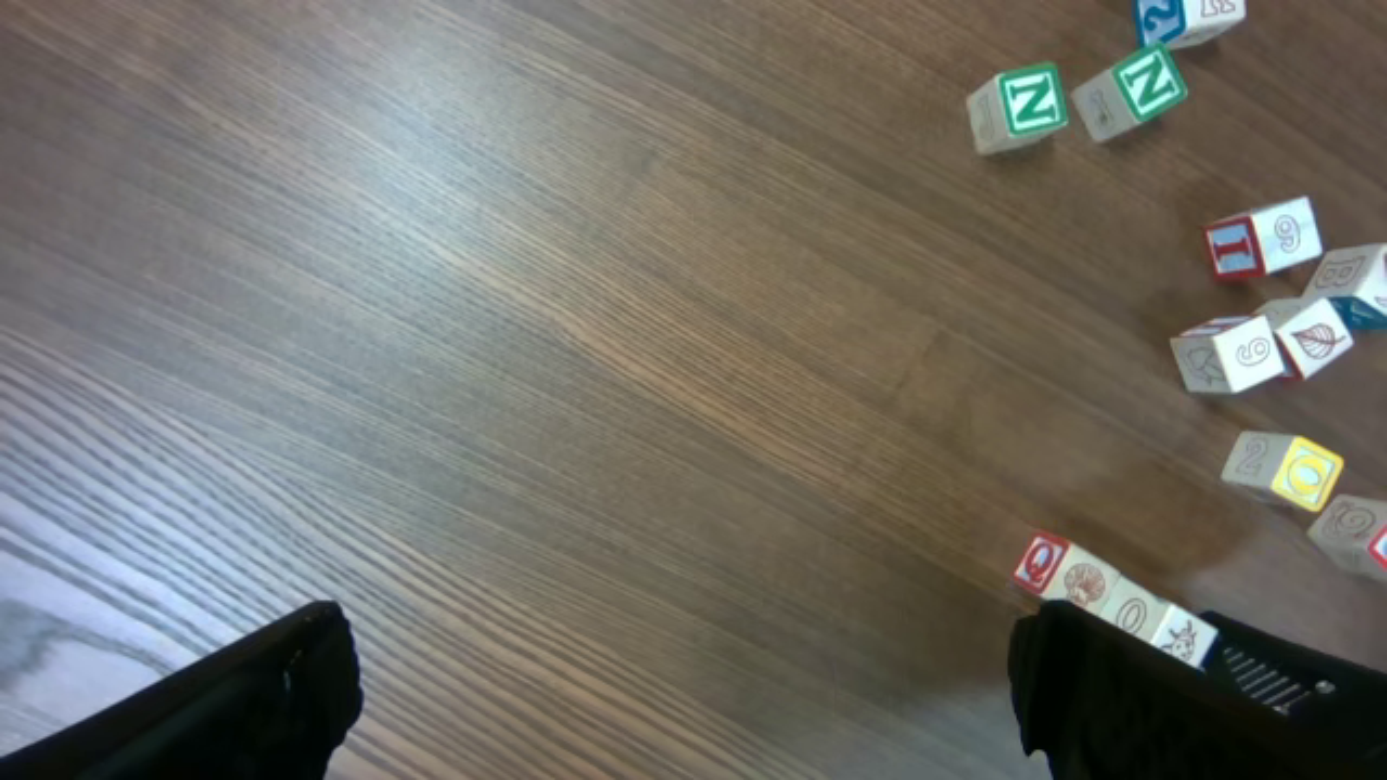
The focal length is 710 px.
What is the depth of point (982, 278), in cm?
35.3
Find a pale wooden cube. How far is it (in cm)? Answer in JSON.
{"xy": [1229, 360], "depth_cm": 33.4}
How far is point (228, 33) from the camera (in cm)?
31.9
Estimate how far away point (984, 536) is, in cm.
35.7
